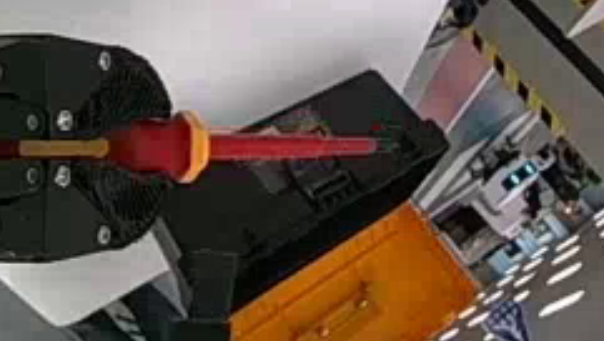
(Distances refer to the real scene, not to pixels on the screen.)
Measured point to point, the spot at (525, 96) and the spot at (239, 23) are two hundred sixty-eight centimetres apart.
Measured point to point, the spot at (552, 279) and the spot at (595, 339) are one hundred ninety-three centimetres apart.
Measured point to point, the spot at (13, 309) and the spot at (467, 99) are three hundred forty-one centimetres apart.
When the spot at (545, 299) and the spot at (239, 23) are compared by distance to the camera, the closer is the spot at (239, 23).
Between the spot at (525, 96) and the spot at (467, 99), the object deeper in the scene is the spot at (467, 99).
